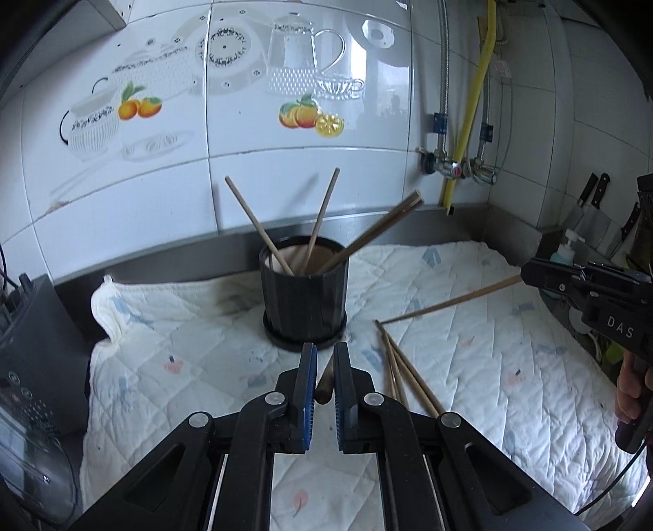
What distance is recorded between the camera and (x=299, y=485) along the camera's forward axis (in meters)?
0.17

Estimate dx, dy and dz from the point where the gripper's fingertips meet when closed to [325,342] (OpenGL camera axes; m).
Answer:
(-0.002, -0.038, -0.179)

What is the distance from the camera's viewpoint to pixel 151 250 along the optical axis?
11.51 inches

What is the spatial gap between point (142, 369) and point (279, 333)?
0.655 ft

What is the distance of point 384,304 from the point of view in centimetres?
38.5

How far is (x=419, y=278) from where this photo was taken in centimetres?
44.0

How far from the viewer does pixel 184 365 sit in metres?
0.27

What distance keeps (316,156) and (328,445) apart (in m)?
0.37

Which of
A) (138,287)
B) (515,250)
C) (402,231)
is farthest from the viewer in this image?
(515,250)

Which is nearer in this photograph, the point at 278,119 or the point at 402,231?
the point at 278,119

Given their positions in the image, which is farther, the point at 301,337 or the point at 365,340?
the point at 365,340

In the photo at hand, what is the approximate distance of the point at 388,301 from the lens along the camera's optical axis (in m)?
0.39

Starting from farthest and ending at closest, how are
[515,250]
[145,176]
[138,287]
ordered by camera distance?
[515,250], [138,287], [145,176]

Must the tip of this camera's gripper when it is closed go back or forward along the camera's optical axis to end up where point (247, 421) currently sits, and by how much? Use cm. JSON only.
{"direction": "back", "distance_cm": 6.3}

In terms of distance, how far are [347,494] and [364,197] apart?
42.2 centimetres

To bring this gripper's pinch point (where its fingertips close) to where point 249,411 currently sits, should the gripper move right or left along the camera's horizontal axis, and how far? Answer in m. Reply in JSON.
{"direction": "left", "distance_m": 0.025}

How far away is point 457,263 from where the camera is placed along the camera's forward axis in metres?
0.48

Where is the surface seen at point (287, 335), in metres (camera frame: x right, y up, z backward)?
(-0.049, -0.064, -0.303)

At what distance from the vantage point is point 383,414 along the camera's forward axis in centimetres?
7.1

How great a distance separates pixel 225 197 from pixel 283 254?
0.396ft

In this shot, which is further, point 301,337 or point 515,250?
point 515,250

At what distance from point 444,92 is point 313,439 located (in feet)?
1.78

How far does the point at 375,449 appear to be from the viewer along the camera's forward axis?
66mm

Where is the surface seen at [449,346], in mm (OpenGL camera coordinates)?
(170, -87, -312)

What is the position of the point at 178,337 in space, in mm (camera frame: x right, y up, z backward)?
(-212, -76, -307)

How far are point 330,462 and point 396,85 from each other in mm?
528

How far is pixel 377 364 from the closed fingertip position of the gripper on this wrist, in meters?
0.18
